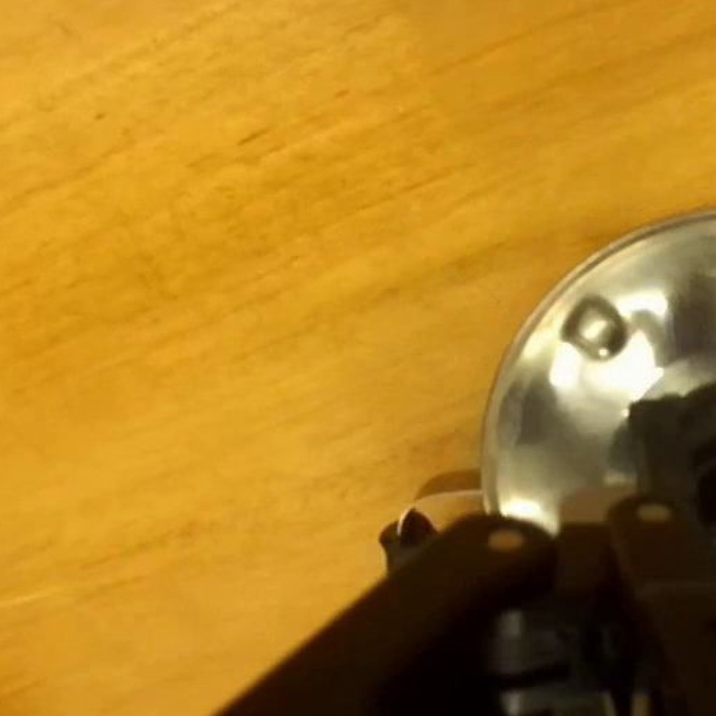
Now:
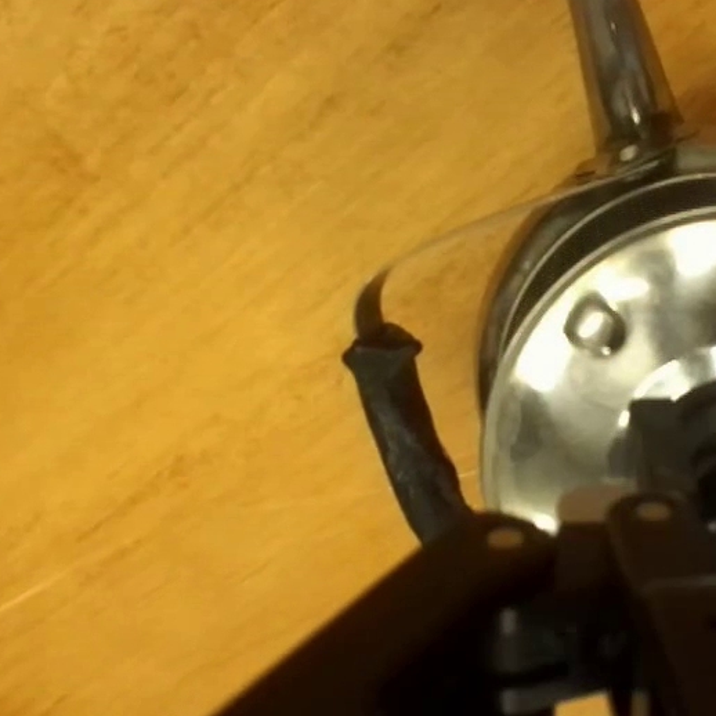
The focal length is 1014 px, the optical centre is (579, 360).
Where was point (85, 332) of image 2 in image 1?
[133, 411]
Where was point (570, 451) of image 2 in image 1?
moved
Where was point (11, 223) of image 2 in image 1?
[88, 313]
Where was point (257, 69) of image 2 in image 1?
[338, 251]
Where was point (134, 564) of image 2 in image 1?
[130, 594]
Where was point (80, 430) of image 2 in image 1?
[109, 485]
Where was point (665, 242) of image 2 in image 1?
moved
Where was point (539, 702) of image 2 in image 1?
on the gripper
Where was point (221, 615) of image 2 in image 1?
[195, 645]
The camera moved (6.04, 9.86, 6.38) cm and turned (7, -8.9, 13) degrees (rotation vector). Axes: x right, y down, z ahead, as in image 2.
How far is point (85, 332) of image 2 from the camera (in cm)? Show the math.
Match in image 1: (133, 411)
Lens distortion: small
Without the rotation = (133, 411) rotated by (-7, 8.9, -13) degrees = (338, 609)
Parallax in y = 609 - 332 = 277 px
Pixels from centre = 609 - 360 = 249 px
Depth = (focal length × move down - pixels from centre × move ahead) / parallax = (1014 × 9.86 - 249 × 6.38) / 277 = (9998.04 - 1588.62) / 277 = 8409.42 / 277 = 30.4 cm
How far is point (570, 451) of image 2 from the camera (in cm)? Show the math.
Match in image 1: it moved, so can't triangulate
Estimated depth ≈ 18.4 cm
